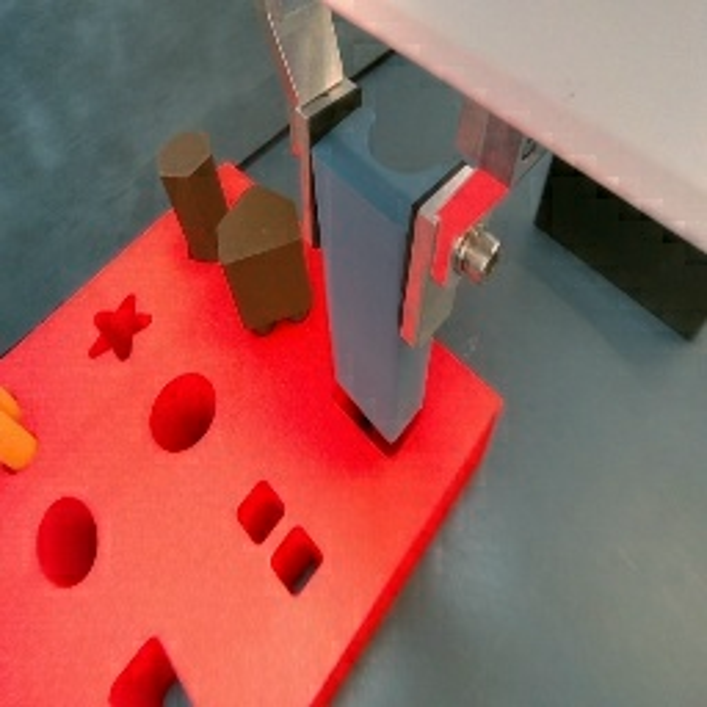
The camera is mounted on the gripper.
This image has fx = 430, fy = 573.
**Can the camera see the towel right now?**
No

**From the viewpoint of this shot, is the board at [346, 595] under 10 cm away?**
No

